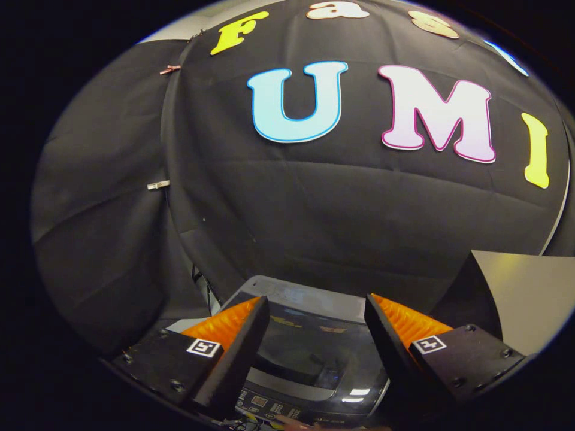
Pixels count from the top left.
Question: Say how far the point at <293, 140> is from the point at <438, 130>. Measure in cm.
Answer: 37.4 cm

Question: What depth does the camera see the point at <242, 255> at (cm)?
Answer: 74.3 cm

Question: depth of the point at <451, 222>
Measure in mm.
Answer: 387 mm

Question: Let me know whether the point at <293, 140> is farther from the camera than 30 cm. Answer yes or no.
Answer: yes

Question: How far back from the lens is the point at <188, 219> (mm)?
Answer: 805 mm

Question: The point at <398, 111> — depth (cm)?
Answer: 34.7 cm

